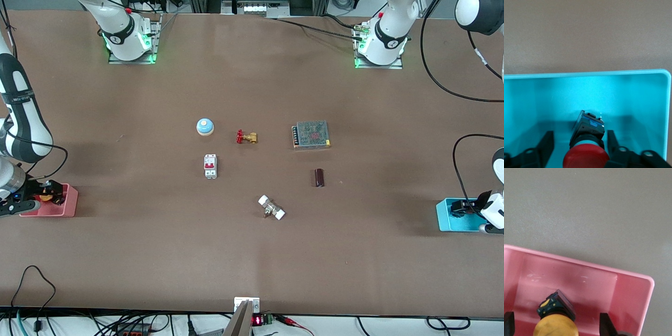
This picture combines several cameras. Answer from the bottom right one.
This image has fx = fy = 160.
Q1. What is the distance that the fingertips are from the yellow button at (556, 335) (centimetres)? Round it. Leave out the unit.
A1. 3

